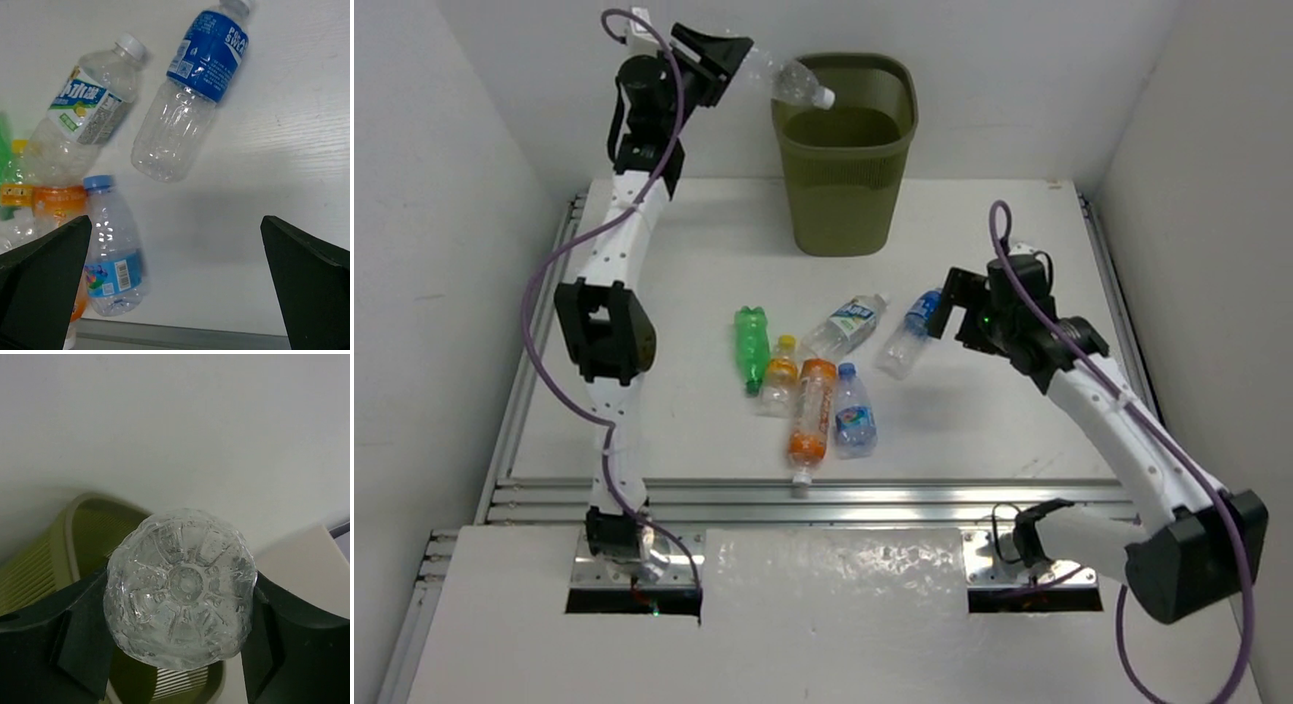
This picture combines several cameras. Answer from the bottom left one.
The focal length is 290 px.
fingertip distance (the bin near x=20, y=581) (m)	0.20
